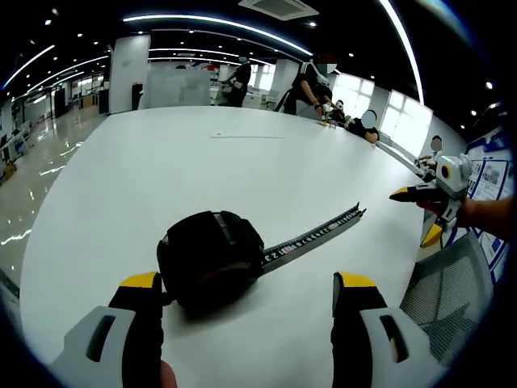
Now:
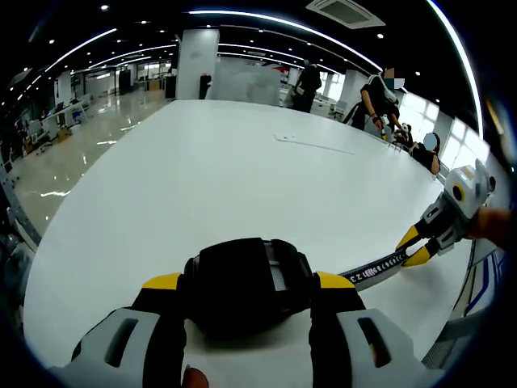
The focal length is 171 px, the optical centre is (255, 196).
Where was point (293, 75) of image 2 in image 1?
[223, 72]
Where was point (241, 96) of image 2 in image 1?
[174, 100]
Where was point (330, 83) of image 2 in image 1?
[261, 75]
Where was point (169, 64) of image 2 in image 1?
[101, 77]
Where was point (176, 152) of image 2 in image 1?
[122, 166]
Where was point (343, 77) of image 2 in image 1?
[274, 67]
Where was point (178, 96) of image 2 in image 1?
[112, 110]
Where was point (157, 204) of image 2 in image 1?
[117, 218]
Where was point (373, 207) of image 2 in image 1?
[314, 182]
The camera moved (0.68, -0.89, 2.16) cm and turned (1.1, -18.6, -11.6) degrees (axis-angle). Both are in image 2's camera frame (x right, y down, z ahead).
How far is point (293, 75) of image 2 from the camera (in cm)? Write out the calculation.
In image 1: (223, 72)
Lens distortion: too large to triangulate
Depth by eye ≈ 481.3 cm
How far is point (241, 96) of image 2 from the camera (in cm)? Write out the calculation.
In image 1: (174, 100)
Lens distortion: too large to triangulate
Depth by eye ≈ 91.2 cm
